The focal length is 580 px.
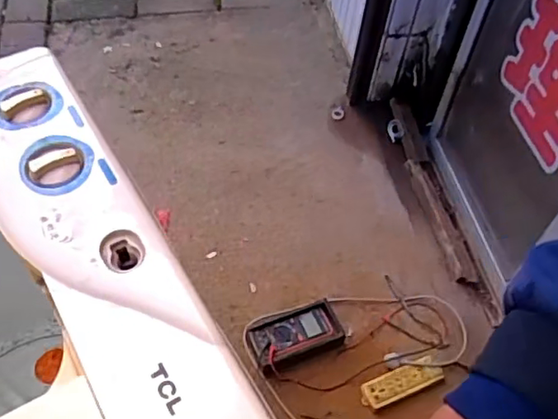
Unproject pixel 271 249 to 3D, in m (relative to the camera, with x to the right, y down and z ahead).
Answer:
(-0.021, 0.105, 1.532)

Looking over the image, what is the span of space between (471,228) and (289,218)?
0.527 metres

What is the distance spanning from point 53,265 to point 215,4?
2043mm

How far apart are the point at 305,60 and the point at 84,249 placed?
5.736 ft

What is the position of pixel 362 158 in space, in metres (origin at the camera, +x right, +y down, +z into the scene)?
(0.251, -0.152, 1.746)

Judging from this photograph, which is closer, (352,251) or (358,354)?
(358,354)

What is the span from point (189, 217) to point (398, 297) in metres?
0.587

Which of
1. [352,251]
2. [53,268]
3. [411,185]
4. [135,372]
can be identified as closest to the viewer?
[135,372]

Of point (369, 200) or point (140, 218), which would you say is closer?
point (140, 218)

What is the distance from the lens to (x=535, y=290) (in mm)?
318

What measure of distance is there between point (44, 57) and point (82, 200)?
220 mm

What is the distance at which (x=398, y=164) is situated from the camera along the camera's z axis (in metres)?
1.760

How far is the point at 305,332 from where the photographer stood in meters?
1.339

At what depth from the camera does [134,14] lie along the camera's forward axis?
234.2 centimetres

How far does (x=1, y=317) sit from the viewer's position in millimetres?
995

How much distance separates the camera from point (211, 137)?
1.820m

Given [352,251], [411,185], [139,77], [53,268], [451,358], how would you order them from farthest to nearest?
[139,77] > [411,185] > [352,251] > [451,358] > [53,268]

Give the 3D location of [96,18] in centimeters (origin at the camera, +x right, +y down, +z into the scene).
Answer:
(-71.1, -74.3, 226.6)

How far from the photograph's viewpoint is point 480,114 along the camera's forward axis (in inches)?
68.29

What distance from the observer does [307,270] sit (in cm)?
149.2

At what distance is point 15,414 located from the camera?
0.407 meters

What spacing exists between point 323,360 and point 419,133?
0.876 meters

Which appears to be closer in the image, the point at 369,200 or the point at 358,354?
the point at 358,354
